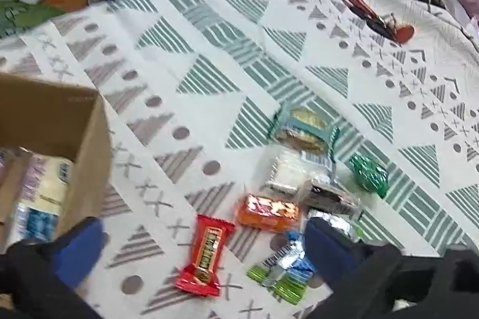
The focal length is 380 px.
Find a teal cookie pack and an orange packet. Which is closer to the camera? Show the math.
Teal cookie pack: at (303, 129), depth ~ 38.8 cm
Orange packet: at (267, 213), depth ~ 30.8 cm
Compare the depths: 30.8 < 38.8
Answer: orange packet
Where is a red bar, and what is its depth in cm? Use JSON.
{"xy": [203, 254], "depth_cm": 28.4}
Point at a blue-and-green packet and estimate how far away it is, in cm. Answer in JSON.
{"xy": [285, 269], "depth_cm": 27.9}
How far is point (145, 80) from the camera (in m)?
0.402
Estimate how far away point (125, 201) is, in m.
0.318
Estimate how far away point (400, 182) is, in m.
0.388
